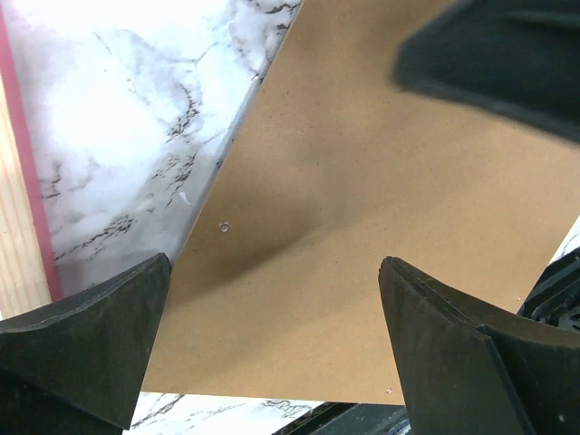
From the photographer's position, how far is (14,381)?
0.208 feet

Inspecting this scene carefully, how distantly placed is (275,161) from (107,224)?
7.3cm

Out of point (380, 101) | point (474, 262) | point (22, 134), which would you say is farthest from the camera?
point (474, 262)

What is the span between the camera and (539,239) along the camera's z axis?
28.5 centimetres

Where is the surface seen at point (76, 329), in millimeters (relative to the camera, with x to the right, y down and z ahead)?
(-50, 25, 81)

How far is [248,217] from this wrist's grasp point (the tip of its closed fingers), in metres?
0.028

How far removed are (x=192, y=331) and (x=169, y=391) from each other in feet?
0.124

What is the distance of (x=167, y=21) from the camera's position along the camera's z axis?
0.122 meters

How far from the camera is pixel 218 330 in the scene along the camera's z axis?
0.178 metres

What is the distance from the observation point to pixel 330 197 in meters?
0.177

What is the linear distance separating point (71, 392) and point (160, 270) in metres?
0.058

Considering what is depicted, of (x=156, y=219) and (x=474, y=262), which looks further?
(x=474, y=262)

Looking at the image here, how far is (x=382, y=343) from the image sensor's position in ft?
0.794

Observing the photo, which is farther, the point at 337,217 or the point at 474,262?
the point at 474,262

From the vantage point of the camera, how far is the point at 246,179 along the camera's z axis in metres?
0.156

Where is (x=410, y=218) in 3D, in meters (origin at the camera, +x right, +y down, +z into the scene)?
(0.070, -0.002, 0.209)

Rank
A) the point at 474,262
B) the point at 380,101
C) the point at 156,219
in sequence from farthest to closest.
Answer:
the point at 474,262 → the point at 380,101 → the point at 156,219

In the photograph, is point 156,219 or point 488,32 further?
point 156,219

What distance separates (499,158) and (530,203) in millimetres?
62

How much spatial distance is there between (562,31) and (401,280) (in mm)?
80

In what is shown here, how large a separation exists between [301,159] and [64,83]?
9.3 centimetres

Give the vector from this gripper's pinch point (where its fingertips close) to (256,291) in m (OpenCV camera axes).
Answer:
(-0.012, 0.016, 0.029)

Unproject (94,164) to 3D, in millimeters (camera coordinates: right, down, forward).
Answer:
(-72, -21, 128)

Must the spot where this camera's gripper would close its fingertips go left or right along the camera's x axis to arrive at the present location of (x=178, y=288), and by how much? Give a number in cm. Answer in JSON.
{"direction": "left", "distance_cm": 4.5}

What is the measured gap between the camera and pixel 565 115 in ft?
0.297

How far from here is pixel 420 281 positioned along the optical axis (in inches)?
4.35

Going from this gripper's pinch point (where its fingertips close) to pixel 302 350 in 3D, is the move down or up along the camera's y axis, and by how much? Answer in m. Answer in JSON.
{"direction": "down", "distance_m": 0.057}
